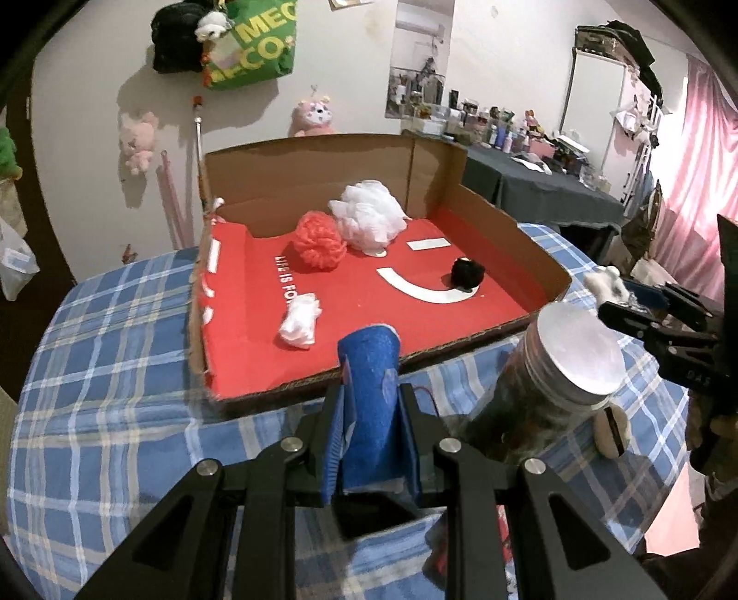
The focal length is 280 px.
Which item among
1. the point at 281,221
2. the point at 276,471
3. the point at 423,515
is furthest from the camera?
the point at 281,221

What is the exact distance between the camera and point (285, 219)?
0.364 m

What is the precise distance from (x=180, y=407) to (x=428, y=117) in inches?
56.24

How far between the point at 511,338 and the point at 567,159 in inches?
61.06

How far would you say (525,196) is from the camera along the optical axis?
2.572 ft

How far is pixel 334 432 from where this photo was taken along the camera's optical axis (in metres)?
0.083

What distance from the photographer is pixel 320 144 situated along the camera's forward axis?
1.007 feet

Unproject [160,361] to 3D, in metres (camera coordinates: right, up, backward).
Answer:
(-0.202, -0.040, -0.218)

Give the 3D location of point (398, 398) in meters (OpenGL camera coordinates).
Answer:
(0.012, -0.032, -0.112)

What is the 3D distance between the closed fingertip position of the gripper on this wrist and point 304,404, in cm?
8.7

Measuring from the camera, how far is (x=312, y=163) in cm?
32.2

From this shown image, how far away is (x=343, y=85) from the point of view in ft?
2.941

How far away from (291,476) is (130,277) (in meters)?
0.417

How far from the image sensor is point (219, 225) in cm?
30.8

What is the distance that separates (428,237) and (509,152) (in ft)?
3.909

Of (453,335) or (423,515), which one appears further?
(453,335)

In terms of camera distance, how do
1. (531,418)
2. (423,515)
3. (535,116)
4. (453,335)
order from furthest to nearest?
(535,116) > (453,335) > (423,515) > (531,418)

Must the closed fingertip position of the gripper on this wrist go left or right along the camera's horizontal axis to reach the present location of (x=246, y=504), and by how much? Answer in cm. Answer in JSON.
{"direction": "left", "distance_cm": 2.7}

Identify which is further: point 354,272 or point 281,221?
point 281,221

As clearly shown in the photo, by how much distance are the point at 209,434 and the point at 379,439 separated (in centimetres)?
15.4

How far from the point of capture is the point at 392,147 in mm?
343

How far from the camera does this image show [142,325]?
0.244 m

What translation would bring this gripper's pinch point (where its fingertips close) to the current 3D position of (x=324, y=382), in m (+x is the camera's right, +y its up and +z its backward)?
(-0.031, -0.007, -0.057)

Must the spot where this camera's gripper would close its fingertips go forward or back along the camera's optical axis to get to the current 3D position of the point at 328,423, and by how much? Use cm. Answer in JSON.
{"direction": "back", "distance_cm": 4.5}

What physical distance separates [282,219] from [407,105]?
1144 mm

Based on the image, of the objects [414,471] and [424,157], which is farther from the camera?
[424,157]

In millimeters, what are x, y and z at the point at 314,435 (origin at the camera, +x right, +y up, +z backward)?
(-16, -35, -79)
